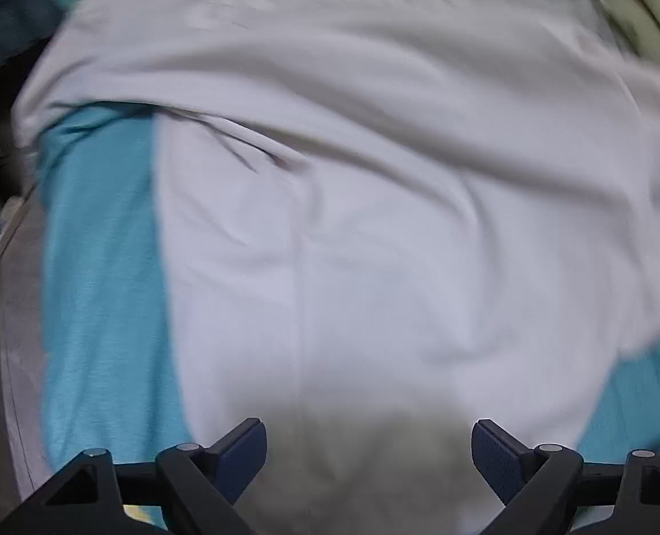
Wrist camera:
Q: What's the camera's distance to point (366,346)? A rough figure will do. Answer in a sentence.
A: The depth of point (366,346) is 20 cm.
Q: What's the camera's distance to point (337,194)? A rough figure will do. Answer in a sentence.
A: The depth of point (337,194) is 23 cm.
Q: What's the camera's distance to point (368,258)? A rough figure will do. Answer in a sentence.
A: The depth of point (368,258) is 22 cm.
